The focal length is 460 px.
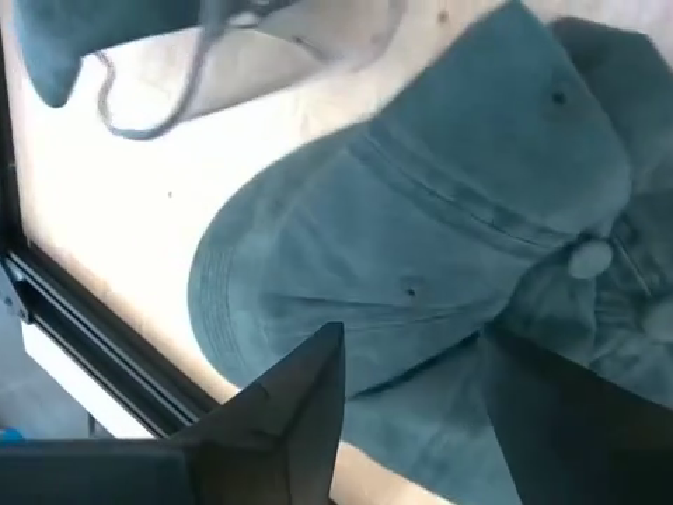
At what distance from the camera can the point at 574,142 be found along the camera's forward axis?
109 millimetres

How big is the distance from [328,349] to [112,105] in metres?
0.275

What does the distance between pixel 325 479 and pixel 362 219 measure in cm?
6.3

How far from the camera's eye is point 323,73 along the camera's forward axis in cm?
20.6

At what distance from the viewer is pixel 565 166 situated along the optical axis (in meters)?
0.110

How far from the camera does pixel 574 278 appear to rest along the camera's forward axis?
0.123 metres

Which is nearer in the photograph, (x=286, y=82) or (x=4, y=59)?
(x=286, y=82)

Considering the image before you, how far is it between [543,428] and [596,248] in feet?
0.225

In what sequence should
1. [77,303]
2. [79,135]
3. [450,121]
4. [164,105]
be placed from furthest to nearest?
[77,303]
[79,135]
[164,105]
[450,121]

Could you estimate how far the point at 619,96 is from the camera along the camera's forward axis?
0.129 metres

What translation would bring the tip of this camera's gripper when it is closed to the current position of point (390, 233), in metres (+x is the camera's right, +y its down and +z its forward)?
(-0.002, -0.025, 0.011)

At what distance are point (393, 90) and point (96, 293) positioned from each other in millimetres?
333

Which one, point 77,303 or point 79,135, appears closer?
point 79,135

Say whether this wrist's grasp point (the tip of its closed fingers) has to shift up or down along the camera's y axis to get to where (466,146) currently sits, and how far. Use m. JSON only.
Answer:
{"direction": "up", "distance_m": 0.047}

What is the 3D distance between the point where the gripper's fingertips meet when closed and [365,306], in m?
0.018

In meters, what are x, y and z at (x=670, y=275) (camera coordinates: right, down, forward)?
(0.109, 0.007, 0.140)

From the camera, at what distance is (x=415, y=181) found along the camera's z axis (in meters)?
0.116

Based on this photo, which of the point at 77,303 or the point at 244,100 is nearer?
the point at 244,100

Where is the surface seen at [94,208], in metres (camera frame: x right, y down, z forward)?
(-0.183, -0.034, 0.355)

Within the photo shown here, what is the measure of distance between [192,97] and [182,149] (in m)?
0.034

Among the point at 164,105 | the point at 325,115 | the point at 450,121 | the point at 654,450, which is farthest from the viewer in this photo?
the point at 164,105

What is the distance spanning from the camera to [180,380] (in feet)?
1.203

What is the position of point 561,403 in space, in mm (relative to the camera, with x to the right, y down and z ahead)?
(33, 22, 65)

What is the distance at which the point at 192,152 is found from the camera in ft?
0.893

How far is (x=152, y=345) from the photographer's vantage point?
1.254 ft

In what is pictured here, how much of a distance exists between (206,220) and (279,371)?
22.3 centimetres

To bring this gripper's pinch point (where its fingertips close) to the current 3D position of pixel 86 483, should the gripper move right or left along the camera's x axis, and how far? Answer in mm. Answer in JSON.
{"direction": "left", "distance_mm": 37}
